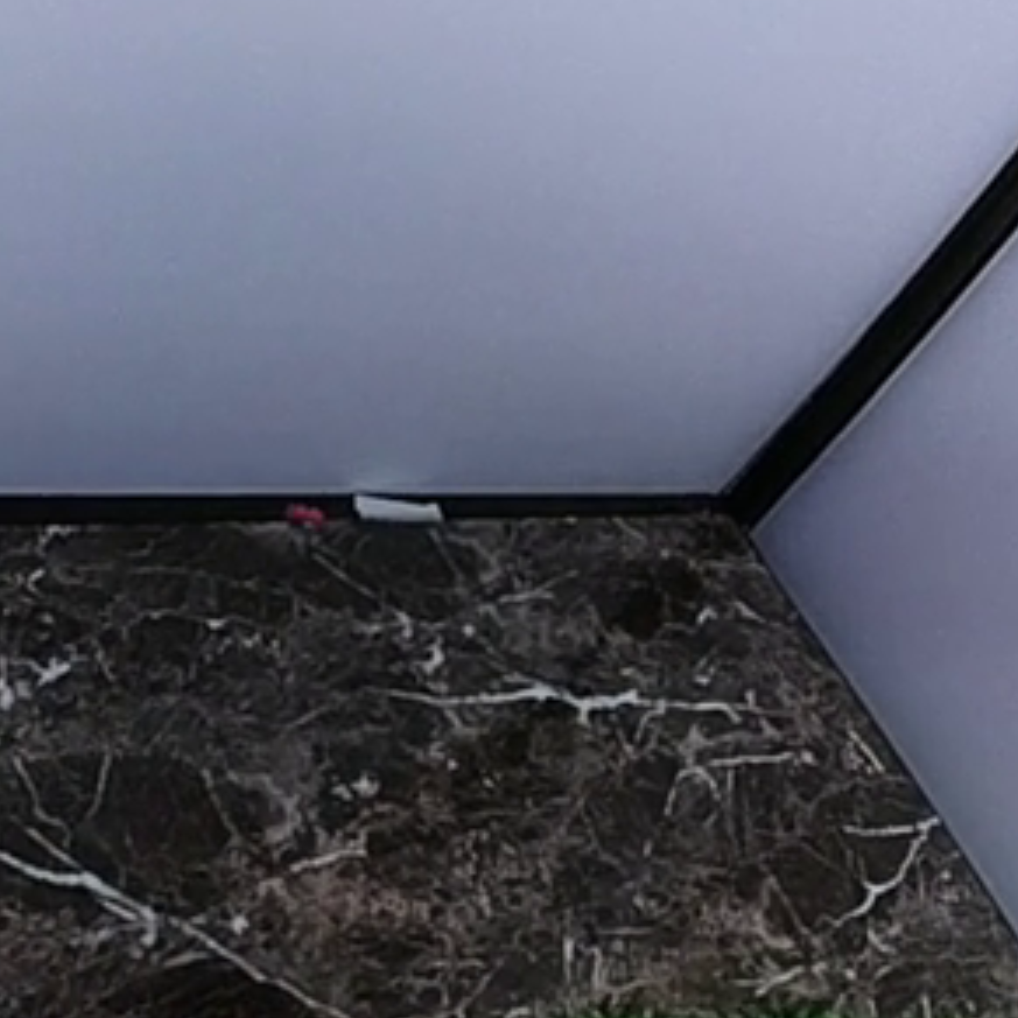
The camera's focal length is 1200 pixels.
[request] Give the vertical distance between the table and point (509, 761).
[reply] 0.0 cm
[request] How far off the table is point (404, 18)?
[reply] 28.4 cm
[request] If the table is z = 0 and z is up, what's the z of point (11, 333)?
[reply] 8.8 cm
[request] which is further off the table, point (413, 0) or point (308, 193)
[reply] point (413, 0)
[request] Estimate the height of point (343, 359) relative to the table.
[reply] 8.8 cm
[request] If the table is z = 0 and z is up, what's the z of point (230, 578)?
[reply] 0.0 cm
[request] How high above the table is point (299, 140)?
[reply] 21.2 cm
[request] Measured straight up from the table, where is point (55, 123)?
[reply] 20.0 cm
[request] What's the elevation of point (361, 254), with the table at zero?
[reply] 15.7 cm
